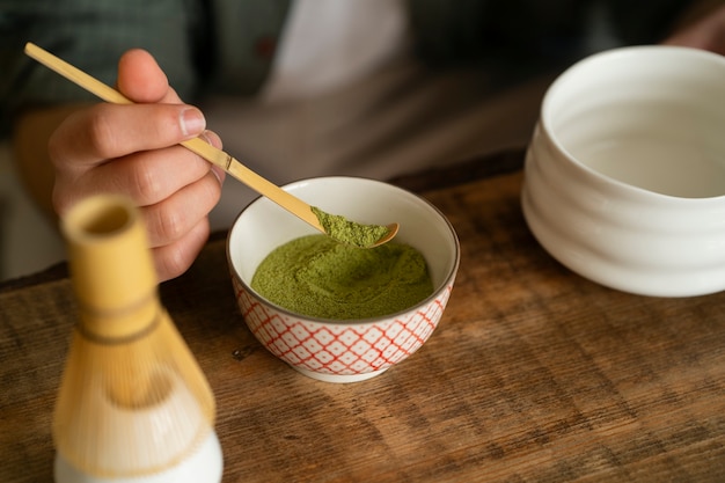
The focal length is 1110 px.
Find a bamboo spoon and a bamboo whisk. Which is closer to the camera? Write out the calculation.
Bamboo spoon: pixel (203, 149), depth ≈ 47.7 cm
Bamboo whisk: pixel (125, 356), depth ≈ 37.3 cm
Compare the depths: 37.3 < 47.7
Closer to the camera: bamboo whisk
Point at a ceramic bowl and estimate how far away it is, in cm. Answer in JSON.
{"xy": [350, 335], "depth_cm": 44.7}
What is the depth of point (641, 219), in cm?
50.0
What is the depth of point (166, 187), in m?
0.48
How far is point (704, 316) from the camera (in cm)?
53.4
